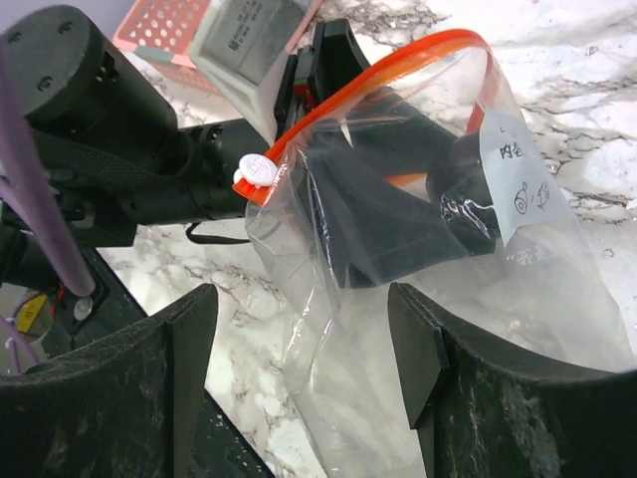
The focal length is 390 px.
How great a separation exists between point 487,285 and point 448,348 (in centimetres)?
21.5

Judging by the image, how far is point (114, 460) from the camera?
73 mm

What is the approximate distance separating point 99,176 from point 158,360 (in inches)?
4.99

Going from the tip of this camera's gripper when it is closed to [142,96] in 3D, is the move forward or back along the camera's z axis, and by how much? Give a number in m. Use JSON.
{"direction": "forward", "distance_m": 0.023}

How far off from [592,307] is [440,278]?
0.098 meters

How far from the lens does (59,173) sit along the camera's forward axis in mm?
196

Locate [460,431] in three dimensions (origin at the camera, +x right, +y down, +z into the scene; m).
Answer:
(0.028, 0.037, 0.076)

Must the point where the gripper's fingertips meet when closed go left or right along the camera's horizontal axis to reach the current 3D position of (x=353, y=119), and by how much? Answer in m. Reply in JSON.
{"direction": "right", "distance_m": 0.020}

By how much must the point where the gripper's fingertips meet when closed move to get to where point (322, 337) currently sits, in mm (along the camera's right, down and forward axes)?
(9, 61, 175)

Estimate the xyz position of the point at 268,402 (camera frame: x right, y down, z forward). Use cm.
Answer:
(-4.3, 13.5, 32.6)

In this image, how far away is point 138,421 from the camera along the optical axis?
0.081 m

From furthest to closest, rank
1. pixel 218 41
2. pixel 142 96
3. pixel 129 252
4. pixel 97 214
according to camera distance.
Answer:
pixel 129 252, pixel 97 214, pixel 142 96, pixel 218 41

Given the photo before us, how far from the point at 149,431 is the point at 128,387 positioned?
0.055 ft

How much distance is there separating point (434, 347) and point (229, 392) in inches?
11.63

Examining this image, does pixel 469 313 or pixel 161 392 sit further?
pixel 469 313

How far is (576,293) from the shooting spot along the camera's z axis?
0.256 m

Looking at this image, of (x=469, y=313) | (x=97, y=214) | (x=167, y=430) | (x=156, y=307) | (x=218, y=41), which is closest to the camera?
(x=167, y=430)

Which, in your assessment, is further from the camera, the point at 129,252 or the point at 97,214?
the point at 129,252

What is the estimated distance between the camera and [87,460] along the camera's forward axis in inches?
2.59

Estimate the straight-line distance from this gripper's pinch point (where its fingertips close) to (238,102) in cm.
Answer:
7.7

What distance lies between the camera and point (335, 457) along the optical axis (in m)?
0.288

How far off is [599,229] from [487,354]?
0.795 ft

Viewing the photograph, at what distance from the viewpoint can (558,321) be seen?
0.836ft

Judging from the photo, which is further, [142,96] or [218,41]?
[142,96]

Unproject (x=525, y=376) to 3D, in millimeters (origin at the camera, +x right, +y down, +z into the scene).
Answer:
(30, 20, 57)

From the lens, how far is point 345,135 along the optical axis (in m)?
0.155

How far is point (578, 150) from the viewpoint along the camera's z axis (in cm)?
28.4
